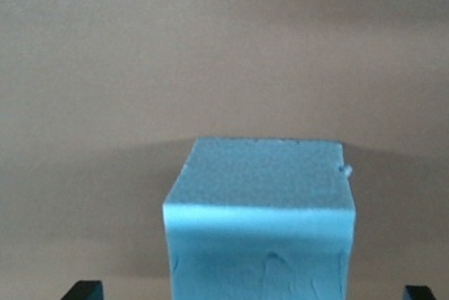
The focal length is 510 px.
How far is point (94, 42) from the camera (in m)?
0.191
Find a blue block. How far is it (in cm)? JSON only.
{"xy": [257, 254], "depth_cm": 15.0}
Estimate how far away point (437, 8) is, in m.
0.185
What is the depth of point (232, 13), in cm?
18.6
